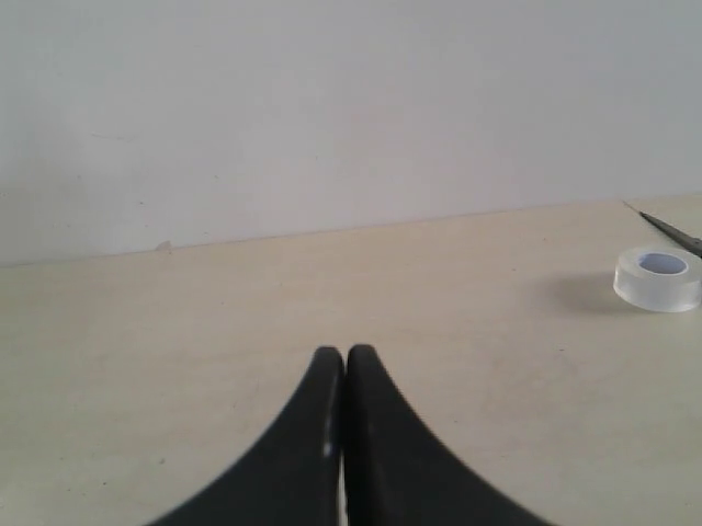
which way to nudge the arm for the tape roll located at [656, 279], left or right Right.
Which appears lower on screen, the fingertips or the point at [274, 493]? The point at [274, 493].
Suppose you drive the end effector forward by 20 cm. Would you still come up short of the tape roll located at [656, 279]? Yep.
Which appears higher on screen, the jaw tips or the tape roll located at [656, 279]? The tape roll located at [656, 279].
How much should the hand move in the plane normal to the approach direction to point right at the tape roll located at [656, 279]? Right 26.1 cm, down 11.9 cm.
